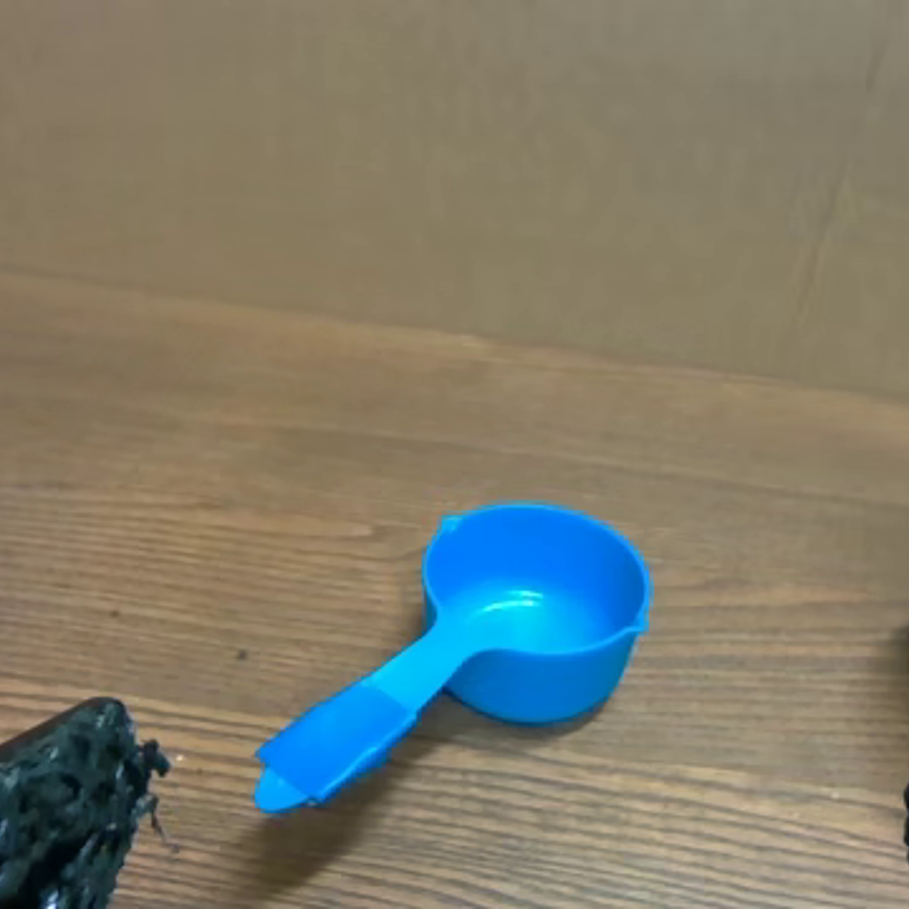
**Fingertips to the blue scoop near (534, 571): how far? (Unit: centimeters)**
25.5

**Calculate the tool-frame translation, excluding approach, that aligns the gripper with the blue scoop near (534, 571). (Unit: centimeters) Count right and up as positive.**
-0.5, -12.6

